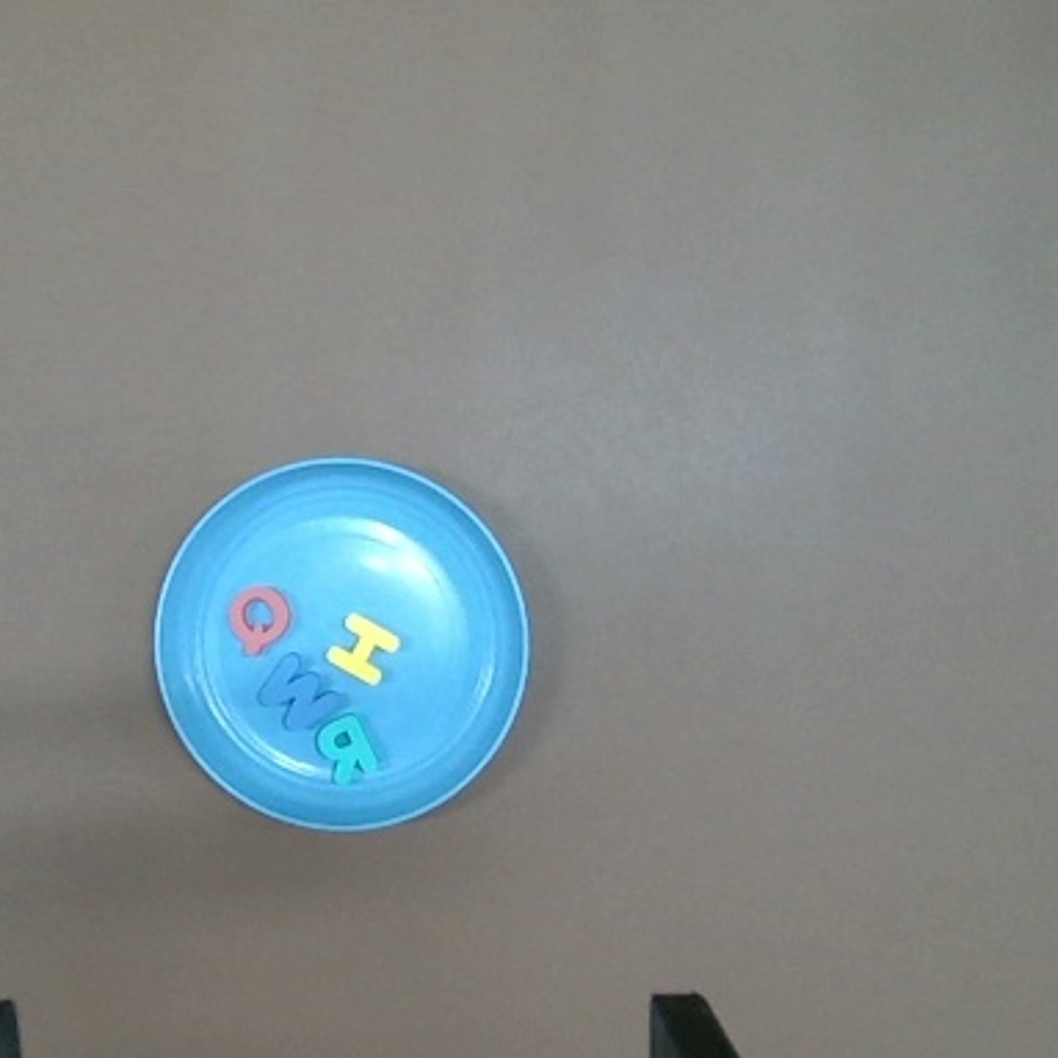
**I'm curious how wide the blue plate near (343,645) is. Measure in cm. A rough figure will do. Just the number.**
20

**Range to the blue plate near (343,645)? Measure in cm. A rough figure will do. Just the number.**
58

